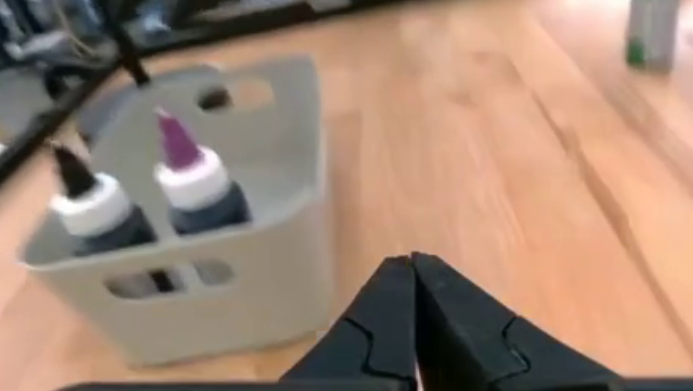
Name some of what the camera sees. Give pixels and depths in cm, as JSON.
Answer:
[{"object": "tray", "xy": [263, 255], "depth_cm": 21.9}]

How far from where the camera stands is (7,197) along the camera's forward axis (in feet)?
1.530

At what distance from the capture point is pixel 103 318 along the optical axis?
0.236 m

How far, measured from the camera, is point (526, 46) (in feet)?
1.571

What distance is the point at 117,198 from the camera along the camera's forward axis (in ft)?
0.730

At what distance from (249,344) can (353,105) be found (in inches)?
10.25

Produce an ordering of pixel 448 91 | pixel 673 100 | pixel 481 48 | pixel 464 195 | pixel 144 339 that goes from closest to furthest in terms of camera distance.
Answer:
1. pixel 144 339
2. pixel 464 195
3. pixel 673 100
4. pixel 448 91
5. pixel 481 48

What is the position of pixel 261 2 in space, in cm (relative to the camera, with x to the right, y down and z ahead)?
(-12.4, -28.4, 74.6)

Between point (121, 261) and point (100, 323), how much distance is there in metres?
0.047

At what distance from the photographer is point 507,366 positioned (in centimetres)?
6.0

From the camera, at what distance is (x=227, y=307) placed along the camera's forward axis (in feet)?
0.782

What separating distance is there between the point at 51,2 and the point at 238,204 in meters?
5.050

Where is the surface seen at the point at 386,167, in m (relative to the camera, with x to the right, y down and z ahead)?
(0.029, -0.021, 0.369)

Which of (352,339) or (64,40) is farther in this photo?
(64,40)

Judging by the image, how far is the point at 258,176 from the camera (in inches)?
15.27

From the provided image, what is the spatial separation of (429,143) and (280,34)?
1.238 ft

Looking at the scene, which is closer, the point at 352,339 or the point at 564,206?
the point at 352,339

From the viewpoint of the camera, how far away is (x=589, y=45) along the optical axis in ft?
1.483
